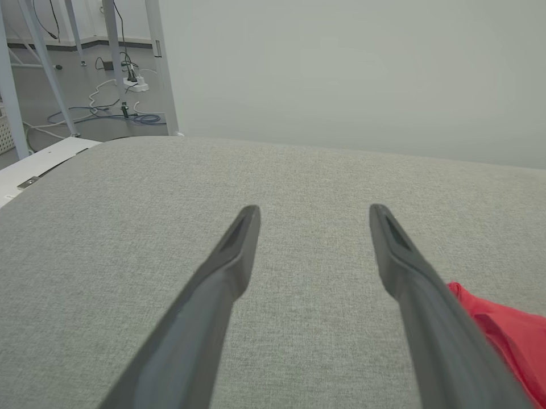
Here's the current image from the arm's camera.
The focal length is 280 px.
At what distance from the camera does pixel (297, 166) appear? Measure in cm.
It's about 38.4cm away.

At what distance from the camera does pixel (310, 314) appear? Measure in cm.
It's about 21.2cm away.

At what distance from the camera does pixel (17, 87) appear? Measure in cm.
It's about 177.5cm away.

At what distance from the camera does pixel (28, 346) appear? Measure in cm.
It's about 19.7cm away.

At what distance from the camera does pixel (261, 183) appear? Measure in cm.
It's about 34.6cm away.

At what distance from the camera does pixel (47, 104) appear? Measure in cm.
It's about 155.2cm away.

